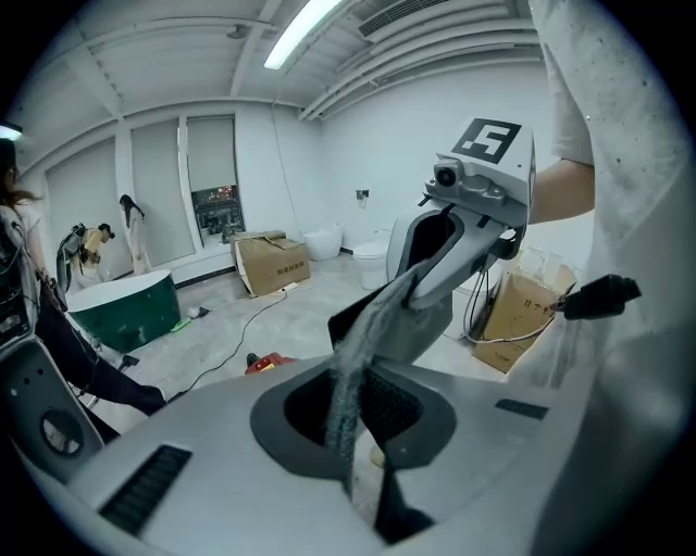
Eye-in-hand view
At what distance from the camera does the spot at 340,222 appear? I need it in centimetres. Looks like 290.6 centimetres.
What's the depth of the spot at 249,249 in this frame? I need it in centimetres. Its depth is about 152.7 centimetres.
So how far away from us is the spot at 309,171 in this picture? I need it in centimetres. Looks like 266.4 centimetres.
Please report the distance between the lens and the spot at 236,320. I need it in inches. Looks like 52.9 inches.
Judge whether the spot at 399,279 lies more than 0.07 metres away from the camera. Yes
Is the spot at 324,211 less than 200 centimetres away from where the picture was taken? No
